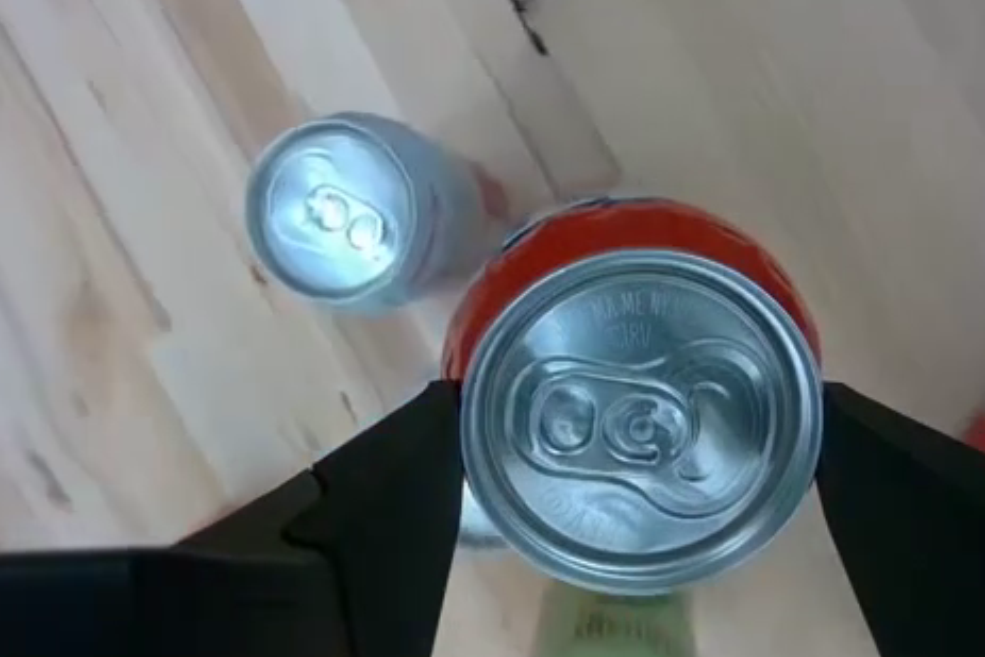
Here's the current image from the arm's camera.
the silver-topped can at column 373, row 213 physical width: 0.076 m
nearest to cam (the silver-topped can at column 373, row 213|the red canned beverage at column 635, row 360): The red canned beverage
